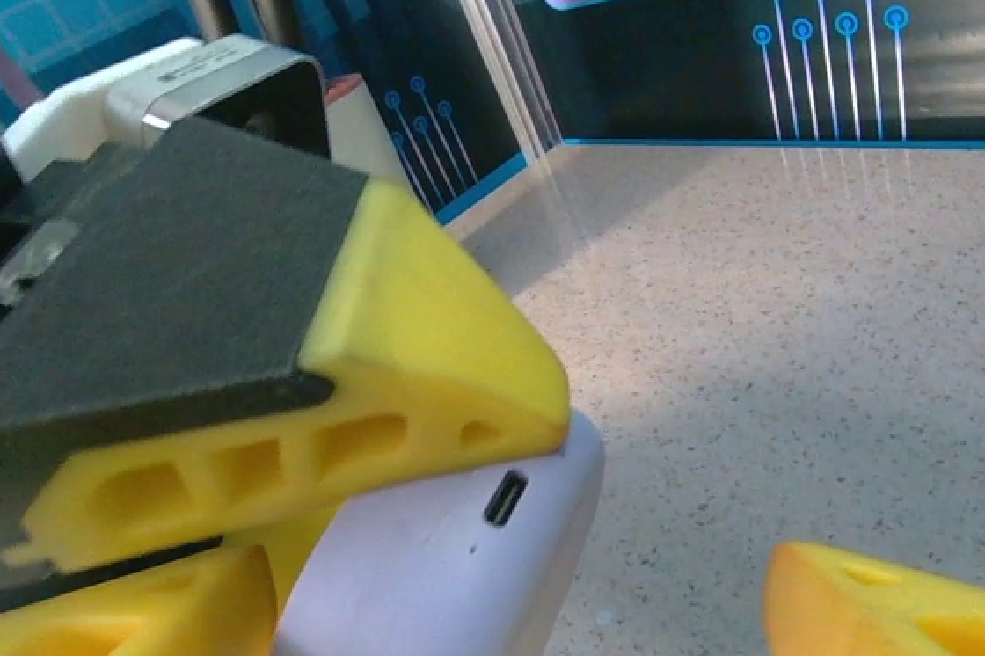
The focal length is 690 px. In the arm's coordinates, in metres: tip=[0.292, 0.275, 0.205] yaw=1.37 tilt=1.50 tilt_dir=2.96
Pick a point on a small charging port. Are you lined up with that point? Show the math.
Small charging port: pixel (509, 498)
Going straight down, the gripper lands at: (517, 581)
Error right in the image: about 0.005 m
Error up in the image: about -0.002 m
Image right, in the arm's axes = (cos(yaw), sin(yaw)) = (cos(1.37), sin(1.37)) = (0.199, 0.980)
Image up, in the arm's axes = (-sin(yaw), cos(yaw)) = (-0.980, 0.199)
Move = error right * image right + error up * image up = 0.005 * (0.199, 0.980) + (-0.002) * (-0.980, 0.199) = (0.003, 0.005) m
Target = tip + move = (0.292, 0.275) + (0.003, 0.005) = (0.295, 0.280) m
Distance to move = sqrt(0.003^2 + 0.005^2) = 0.006 m
Lined up (within 0.02 m)? 0.006 < 0.02, so yes
